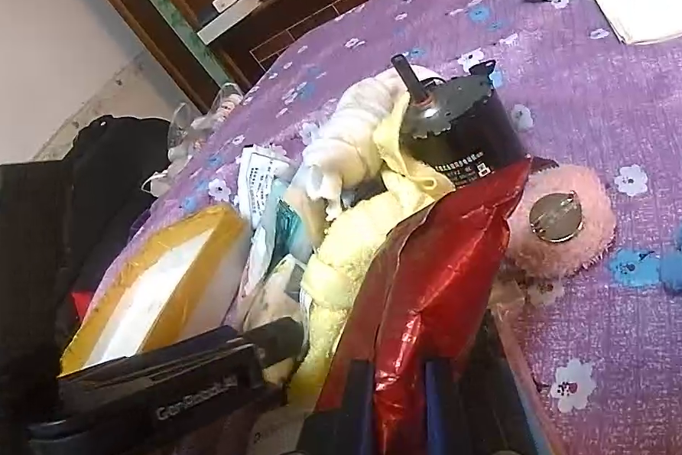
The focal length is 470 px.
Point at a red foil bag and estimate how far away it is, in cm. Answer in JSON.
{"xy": [441, 262], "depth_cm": 13.0}
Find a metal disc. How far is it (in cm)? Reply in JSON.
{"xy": [563, 224], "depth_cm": 18.7}
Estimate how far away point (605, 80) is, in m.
0.27
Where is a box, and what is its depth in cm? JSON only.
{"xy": [158, 285], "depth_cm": 42.0}
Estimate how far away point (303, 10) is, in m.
1.32
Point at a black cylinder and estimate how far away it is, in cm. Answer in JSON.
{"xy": [464, 132], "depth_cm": 23.1}
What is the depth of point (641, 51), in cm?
27.0
